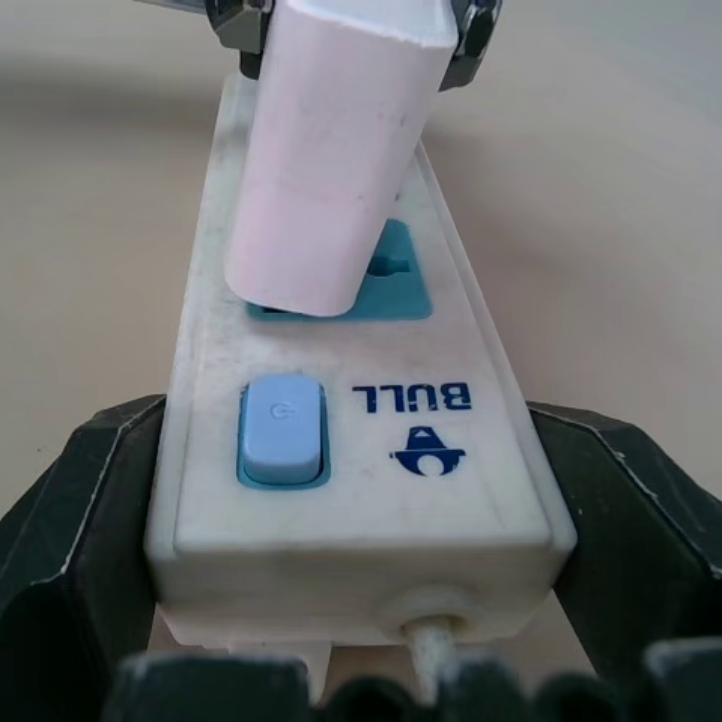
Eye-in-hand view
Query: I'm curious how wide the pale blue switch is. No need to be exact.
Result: 12 mm
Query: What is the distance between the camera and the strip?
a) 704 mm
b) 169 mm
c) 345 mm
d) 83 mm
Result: d
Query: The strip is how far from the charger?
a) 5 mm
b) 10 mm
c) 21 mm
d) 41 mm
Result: d
